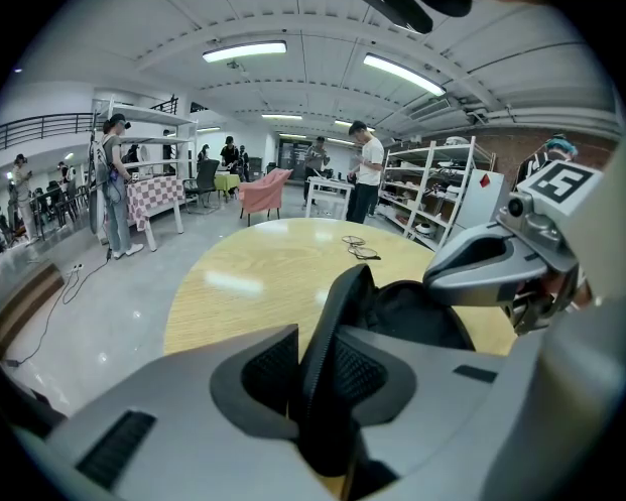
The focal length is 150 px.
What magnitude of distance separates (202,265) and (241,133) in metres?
6.65

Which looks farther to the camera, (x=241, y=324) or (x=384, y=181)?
(x=384, y=181)

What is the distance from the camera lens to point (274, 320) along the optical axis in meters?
0.15

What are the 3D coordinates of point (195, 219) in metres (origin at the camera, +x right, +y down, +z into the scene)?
(-2.015, -0.536, 2.185)

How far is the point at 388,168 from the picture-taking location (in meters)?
3.79

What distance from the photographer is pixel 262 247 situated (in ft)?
0.87

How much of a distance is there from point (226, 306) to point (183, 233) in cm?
231.9

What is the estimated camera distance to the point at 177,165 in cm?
247.5

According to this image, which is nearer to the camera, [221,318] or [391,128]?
[221,318]

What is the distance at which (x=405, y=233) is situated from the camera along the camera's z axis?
2955mm

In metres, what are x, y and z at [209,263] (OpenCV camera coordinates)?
(-0.153, 0.020, 0.199)

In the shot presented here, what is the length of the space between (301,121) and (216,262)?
6.42 meters

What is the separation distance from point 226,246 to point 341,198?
2.07 meters

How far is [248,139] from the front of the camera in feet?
15.39

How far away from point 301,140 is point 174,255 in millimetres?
5712

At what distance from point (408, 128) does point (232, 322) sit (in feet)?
18.75

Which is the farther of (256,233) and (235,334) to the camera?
(256,233)

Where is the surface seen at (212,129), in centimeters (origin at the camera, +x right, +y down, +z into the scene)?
(-376.3, -455.9, 415.0)

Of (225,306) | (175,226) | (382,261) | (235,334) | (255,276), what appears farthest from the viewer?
(175,226)

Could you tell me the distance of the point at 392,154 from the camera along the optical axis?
3.56 meters

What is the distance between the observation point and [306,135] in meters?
4.97

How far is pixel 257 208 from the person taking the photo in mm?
2026

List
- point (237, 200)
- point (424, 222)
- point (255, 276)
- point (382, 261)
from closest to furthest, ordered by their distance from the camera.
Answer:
point (255, 276)
point (382, 261)
point (424, 222)
point (237, 200)
